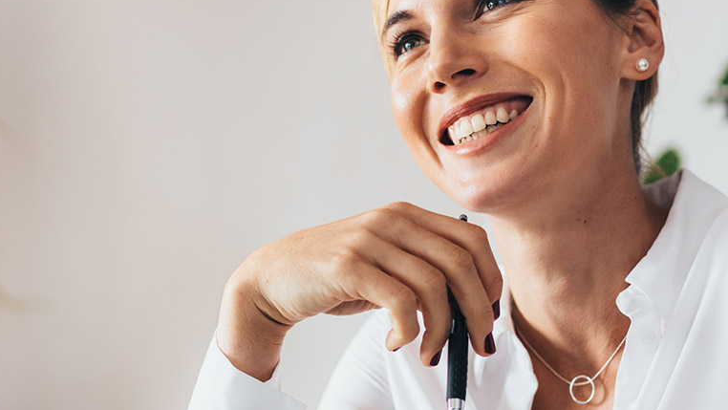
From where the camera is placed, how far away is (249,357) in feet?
2.55

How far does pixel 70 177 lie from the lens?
2629 millimetres

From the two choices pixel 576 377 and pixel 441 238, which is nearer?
pixel 441 238

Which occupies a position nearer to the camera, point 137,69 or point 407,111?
point 407,111

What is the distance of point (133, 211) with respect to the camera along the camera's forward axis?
253cm

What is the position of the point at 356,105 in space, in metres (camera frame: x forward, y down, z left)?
(2.30, -0.24, 0.02)

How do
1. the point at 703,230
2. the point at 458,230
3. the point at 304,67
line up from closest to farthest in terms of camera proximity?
1. the point at 458,230
2. the point at 703,230
3. the point at 304,67

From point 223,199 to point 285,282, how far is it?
1.72 m

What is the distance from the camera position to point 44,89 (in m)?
2.70

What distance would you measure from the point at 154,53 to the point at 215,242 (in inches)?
22.5

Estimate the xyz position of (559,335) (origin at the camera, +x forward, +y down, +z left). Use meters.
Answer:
(0.99, 0.14, -0.20)

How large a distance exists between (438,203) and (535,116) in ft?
4.21

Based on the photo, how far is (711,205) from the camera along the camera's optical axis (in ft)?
3.04

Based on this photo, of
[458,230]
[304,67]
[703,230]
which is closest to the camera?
[458,230]

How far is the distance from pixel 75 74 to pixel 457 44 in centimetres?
201

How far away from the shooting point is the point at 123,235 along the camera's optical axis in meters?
2.53

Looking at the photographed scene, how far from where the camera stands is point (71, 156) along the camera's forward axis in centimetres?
263

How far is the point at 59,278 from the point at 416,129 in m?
1.93

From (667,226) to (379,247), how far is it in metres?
0.35

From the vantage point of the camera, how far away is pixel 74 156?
2.63 metres

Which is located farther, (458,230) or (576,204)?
(576,204)

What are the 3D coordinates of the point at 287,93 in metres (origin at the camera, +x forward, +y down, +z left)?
(2.39, -0.28, 0.20)

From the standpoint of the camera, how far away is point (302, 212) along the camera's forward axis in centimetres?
234
